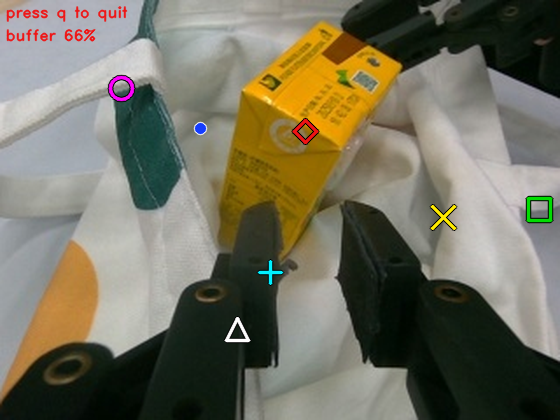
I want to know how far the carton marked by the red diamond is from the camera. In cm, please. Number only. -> 12.6
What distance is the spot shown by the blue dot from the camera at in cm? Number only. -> 22.4
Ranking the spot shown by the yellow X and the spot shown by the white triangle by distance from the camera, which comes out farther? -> spot shown by the yellow X
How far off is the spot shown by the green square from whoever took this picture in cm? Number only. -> 19.4
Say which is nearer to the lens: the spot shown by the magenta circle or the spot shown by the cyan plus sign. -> spot shown by the cyan plus sign
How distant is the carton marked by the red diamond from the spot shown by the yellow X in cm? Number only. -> 9.6
